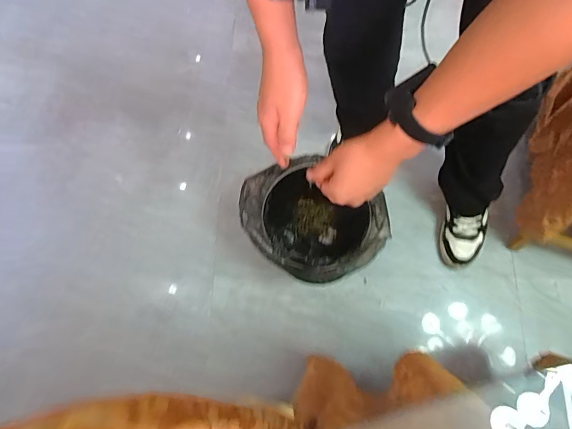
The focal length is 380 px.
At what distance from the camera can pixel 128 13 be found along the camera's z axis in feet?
4.627

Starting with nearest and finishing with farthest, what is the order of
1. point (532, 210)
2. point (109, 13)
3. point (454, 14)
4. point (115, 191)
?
point (454, 14), point (532, 210), point (115, 191), point (109, 13)

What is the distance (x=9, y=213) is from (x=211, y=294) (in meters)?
0.625

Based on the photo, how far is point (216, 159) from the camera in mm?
1145

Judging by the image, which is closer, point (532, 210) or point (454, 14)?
point (454, 14)

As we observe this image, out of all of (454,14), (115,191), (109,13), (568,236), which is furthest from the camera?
(109,13)

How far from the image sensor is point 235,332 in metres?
0.969

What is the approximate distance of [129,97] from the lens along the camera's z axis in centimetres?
125.5

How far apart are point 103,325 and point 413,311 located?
2.645ft

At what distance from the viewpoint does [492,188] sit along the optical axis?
0.887m

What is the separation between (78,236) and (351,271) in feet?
2.535

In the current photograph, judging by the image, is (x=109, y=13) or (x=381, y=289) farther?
(x=109, y=13)

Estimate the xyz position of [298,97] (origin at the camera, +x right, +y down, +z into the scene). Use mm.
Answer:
(15, -138, 449)

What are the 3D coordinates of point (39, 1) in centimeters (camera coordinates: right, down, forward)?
(-89.6, -78.0, 146.2)

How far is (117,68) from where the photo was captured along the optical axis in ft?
4.314

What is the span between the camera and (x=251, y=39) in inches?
48.51

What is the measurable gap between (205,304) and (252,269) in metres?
0.156

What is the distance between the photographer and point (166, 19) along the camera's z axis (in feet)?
4.452

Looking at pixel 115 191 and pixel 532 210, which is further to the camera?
pixel 115 191

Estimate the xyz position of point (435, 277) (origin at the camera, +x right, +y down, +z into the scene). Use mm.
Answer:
(400, 169, 991)

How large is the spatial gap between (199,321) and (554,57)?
3.074ft

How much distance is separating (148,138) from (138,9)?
56.1 cm

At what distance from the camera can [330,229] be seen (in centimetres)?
99.0
